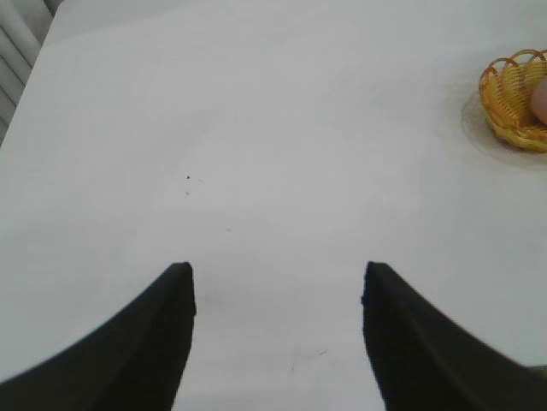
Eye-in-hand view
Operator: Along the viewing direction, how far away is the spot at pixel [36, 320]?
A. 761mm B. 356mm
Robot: B.
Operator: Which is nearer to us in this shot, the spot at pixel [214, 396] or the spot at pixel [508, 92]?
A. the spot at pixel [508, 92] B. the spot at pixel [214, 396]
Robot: B.
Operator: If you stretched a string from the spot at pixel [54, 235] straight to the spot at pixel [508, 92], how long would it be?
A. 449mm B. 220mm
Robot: A.
